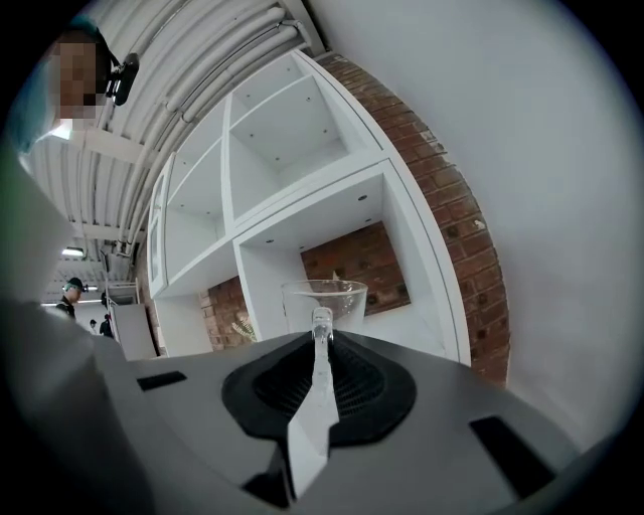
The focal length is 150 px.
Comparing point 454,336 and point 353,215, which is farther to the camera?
point 353,215

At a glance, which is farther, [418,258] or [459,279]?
[459,279]

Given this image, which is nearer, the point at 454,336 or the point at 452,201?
the point at 454,336

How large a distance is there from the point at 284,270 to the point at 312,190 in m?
0.212

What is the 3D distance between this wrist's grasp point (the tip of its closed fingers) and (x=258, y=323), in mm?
173

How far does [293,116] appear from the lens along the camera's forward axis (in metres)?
0.334

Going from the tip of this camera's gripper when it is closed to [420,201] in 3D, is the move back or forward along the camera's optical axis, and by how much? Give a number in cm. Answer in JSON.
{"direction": "forward", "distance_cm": 4.9}

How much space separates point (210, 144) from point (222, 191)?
58.2 centimetres

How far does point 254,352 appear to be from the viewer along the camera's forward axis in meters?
0.069

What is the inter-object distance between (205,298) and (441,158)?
4.370 ft

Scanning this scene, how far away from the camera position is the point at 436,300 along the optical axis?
143 mm

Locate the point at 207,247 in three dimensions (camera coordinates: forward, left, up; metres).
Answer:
(0.589, 0.521, 0.035)

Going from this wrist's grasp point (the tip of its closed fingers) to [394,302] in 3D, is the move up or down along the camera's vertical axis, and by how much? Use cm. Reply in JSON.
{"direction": "down", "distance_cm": 9.4}

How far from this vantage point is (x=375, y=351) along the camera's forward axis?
0.071 meters

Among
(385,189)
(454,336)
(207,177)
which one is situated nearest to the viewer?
(454,336)

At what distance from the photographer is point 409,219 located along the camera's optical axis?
16.0 cm

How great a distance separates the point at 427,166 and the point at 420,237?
1.525 ft

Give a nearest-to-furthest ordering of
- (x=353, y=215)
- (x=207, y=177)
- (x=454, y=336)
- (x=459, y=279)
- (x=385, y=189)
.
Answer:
(x=454, y=336) < (x=385, y=189) < (x=353, y=215) < (x=459, y=279) < (x=207, y=177)

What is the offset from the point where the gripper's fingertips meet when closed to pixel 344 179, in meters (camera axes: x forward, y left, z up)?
(0.086, -0.036, 0.156)

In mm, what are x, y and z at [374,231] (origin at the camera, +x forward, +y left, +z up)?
(471, -165, 77)

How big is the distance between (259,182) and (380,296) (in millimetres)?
497

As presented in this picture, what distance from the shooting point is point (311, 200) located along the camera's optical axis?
0.681 ft

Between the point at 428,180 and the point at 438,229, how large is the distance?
41.3cm

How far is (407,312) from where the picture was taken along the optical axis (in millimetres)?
314

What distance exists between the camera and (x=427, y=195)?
16.54 inches

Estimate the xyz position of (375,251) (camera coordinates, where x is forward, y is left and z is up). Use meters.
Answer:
(0.468, -0.167, 0.012)

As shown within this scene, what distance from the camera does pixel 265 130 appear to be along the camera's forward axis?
0.348m
